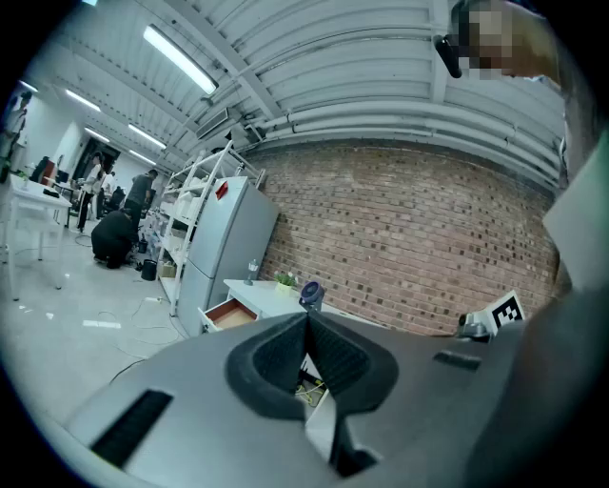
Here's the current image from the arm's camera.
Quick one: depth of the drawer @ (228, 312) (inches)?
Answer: 36.0 inches or so.
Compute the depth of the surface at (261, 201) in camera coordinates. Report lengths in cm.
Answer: It's roughly 125.3 centimeters from the lens.
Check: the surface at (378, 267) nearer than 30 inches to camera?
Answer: no
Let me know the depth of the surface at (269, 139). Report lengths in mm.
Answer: About 1792 millimeters from the camera.
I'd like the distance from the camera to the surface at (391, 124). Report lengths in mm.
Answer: The surface at (391, 124) sits about 1088 millimeters away.
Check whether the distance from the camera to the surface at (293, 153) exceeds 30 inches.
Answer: yes
